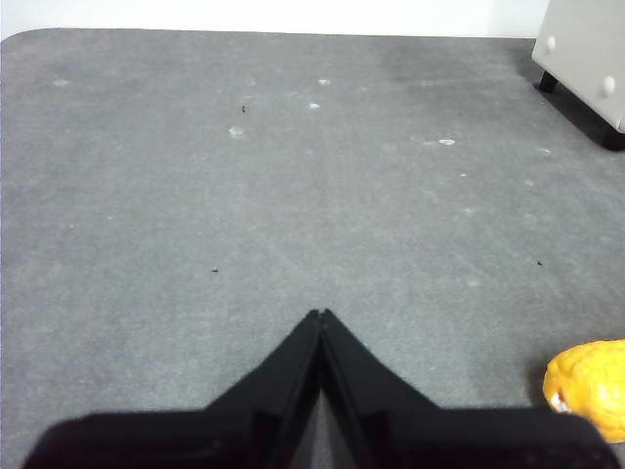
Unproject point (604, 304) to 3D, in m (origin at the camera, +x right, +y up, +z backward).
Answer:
(0.178, -0.044, -0.280)

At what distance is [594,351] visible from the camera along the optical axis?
21.1cm

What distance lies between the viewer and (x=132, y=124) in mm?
436

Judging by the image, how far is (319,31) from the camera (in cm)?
69.6

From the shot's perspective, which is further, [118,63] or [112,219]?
[118,63]

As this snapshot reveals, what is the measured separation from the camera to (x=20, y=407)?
8.42 inches

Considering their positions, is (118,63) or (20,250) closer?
(20,250)

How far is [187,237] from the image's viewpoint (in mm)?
313

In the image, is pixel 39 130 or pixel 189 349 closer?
pixel 189 349

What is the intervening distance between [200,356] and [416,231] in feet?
0.578

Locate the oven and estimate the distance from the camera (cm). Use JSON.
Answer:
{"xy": [586, 54], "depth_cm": 45.0}

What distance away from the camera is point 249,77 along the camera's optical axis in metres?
0.544

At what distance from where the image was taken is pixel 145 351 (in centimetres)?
24.1

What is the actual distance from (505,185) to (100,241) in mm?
322

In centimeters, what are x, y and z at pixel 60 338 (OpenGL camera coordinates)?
(-14.3, -5.7, -24.5)

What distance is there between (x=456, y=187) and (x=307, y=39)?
1.339ft

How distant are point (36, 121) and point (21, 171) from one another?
0.094m

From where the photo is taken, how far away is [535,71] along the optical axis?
59.7cm
